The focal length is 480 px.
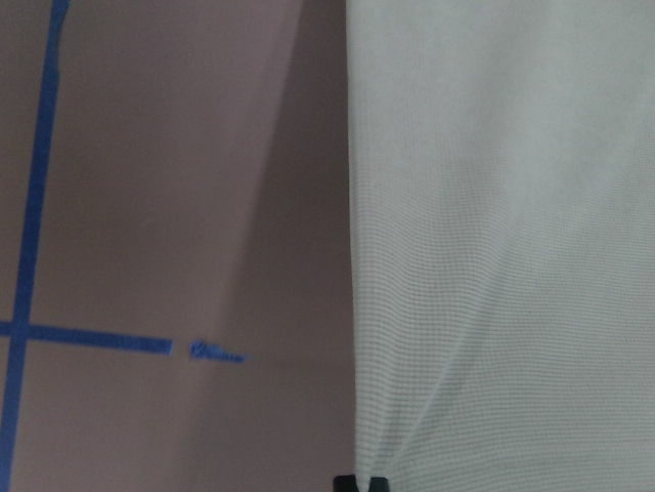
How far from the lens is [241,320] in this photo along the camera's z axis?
0.303 metres

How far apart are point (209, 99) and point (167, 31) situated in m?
0.048

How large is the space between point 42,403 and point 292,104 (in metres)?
0.242

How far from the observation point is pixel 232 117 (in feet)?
0.981

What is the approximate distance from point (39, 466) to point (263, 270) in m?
0.184

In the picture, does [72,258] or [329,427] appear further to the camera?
[329,427]

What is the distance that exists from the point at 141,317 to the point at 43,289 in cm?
6.0

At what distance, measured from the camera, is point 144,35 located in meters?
0.292

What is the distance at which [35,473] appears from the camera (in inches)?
11.53

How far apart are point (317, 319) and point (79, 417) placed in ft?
0.524

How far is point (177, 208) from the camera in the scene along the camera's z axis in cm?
29.7

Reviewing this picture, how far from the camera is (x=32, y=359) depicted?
29.0 cm

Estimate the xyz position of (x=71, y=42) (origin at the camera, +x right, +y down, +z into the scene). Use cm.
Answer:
(-15.6, -12.5, 28.7)

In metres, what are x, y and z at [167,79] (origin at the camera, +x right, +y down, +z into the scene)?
(-0.099, -0.105, 0.294)

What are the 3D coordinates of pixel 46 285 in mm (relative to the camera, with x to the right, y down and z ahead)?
(-171, 22, 289)

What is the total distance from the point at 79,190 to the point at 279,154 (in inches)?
4.88

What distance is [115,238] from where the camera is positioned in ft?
0.963

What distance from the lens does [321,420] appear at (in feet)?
1.020

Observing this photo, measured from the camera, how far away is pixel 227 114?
299 mm
